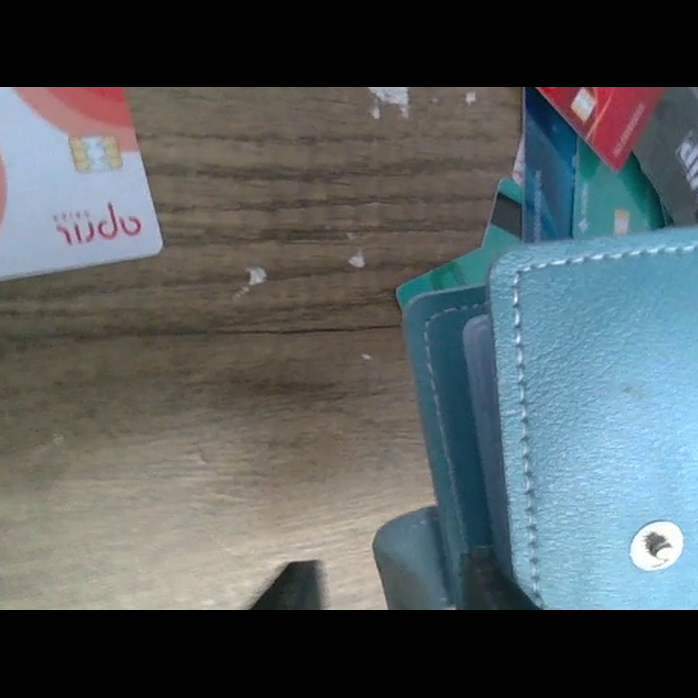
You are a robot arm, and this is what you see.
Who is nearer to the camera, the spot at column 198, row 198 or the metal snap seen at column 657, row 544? metal snap seen at column 657, row 544
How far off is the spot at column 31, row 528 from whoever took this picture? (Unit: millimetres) 151
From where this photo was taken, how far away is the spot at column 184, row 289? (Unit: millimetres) 168
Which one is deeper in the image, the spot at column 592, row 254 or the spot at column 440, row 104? spot at column 440, row 104
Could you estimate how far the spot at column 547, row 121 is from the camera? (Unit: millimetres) 221
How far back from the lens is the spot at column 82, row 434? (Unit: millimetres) 156
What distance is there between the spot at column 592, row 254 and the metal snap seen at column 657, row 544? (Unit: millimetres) 48
